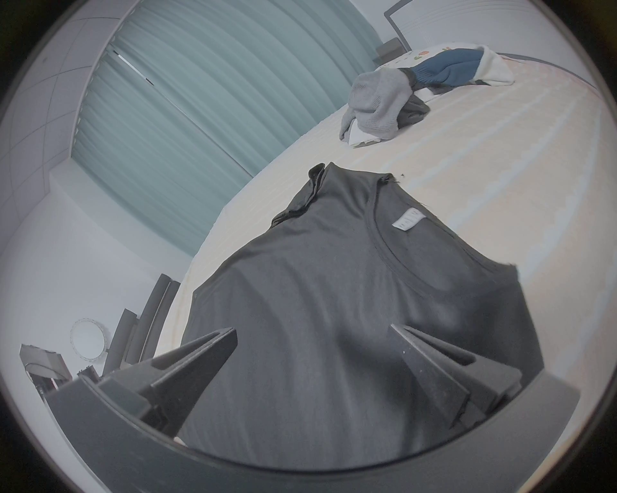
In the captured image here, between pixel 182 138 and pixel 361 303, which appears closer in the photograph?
pixel 361 303

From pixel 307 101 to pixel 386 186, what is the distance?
1441mm

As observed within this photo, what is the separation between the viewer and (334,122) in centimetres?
69.2

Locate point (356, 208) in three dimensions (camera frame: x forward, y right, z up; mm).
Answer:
(213, 65, 51)

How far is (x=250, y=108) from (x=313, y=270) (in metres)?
1.568

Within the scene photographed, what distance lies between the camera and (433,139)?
20.2 cm

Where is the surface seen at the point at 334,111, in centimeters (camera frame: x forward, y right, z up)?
(117.2, 22.3, 115.5)

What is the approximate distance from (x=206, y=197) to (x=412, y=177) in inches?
78.23

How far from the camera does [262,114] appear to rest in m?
1.152

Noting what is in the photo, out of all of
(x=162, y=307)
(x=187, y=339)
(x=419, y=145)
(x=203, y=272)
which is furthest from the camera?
(x=162, y=307)

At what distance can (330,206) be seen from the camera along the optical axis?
26.1 cm

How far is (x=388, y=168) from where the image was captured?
0.234 m

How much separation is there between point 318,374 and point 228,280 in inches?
11.95

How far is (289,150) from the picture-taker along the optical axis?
0.968 meters

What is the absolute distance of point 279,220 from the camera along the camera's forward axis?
0.340 m

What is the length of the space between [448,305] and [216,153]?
1831mm

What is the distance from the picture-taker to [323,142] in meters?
0.566

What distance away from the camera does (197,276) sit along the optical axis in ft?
2.072

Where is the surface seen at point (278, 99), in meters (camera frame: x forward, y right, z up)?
(1.075, -0.242, 1.212)

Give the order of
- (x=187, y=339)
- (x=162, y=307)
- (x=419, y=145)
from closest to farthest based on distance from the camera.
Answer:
(x=419, y=145), (x=187, y=339), (x=162, y=307)

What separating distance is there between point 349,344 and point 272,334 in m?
0.103

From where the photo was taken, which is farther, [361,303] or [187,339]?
[187,339]

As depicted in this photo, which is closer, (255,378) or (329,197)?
(255,378)
